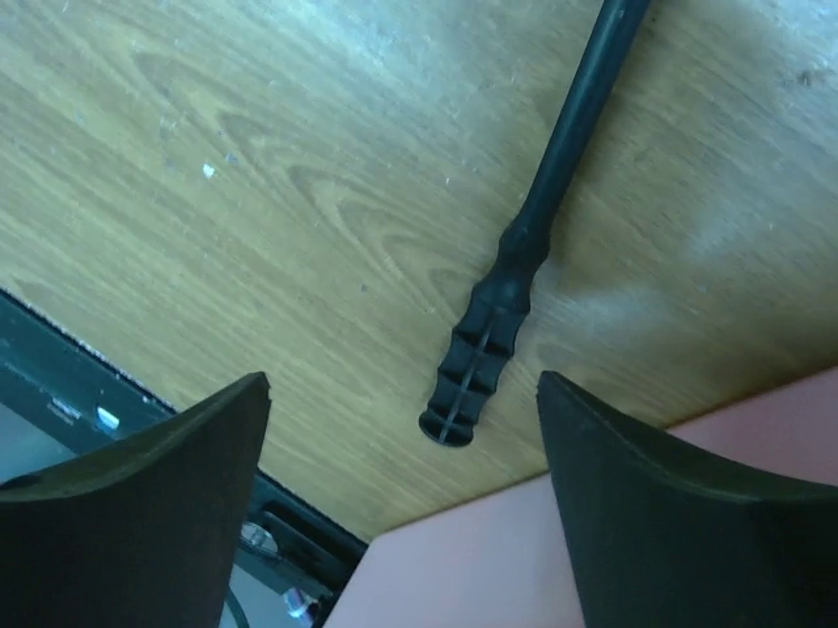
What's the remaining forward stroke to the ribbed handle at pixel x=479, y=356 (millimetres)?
about 23 millimetres
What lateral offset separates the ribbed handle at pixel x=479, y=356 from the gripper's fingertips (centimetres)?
right: 2.6 centimetres
